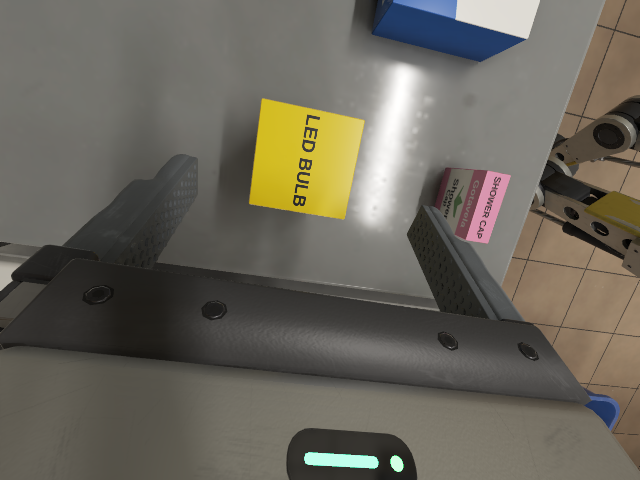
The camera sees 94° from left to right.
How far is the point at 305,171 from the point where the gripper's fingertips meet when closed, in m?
0.042

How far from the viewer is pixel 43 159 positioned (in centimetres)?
27.4

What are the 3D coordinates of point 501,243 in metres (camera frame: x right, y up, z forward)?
(0.207, -0.004, 0.340)

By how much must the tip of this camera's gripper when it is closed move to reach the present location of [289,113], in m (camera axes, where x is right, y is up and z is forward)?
(-0.014, 0.054, 0.025)

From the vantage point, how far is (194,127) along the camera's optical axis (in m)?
0.279

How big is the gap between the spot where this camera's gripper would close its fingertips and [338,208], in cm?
4.6

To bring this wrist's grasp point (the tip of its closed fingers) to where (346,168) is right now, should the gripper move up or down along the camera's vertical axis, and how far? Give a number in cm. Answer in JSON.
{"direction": "up", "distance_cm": 2.5}

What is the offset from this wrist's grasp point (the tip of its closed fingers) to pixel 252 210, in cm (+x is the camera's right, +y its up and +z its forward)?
(-6.5, 1.0, 15.3)

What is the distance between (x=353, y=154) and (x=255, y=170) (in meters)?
0.062

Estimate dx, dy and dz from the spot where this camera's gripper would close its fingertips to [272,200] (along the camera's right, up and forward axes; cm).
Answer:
(-2.6, 0.5, 3.8)

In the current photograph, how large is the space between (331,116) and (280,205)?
6.2cm

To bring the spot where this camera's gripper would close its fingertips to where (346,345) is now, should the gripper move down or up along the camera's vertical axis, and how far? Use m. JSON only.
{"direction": "down", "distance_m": 0.041}

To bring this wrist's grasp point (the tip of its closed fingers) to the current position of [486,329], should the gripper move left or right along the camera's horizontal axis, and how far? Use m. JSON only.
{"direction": "right", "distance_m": 0.044}

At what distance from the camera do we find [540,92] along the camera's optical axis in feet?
0.980

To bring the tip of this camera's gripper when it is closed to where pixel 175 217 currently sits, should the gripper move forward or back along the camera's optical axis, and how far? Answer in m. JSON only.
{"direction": "back", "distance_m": 0.031}

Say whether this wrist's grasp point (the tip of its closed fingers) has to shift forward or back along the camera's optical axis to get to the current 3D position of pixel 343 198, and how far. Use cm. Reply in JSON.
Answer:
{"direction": "forward", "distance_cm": 4.2}

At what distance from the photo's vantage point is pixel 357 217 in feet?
1.038

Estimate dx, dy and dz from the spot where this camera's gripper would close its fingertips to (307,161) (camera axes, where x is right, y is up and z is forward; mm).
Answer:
(-4, 28, 34)

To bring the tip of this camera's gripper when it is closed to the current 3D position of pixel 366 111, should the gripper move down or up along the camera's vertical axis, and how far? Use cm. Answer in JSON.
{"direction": "up", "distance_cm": 10.4}

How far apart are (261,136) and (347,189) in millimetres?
62
